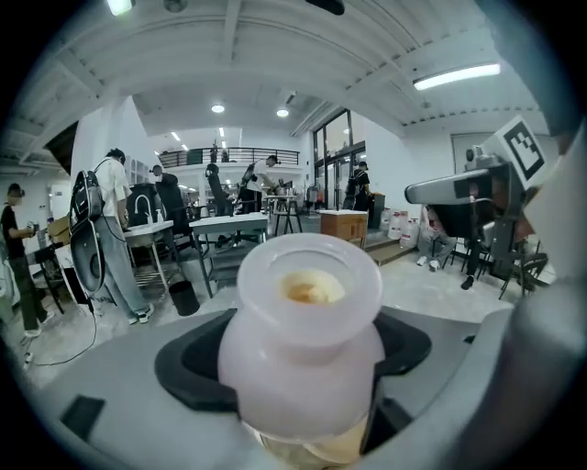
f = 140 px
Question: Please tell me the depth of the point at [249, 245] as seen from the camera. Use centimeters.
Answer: 160.6 centimeters

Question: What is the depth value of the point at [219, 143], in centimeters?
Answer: 546.8 centimeters

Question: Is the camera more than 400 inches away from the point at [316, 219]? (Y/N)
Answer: N

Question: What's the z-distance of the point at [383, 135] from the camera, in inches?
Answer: 112.0 inches

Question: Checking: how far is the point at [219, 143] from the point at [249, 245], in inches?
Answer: 268.1 inches

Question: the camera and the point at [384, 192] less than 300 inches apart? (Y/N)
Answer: Y

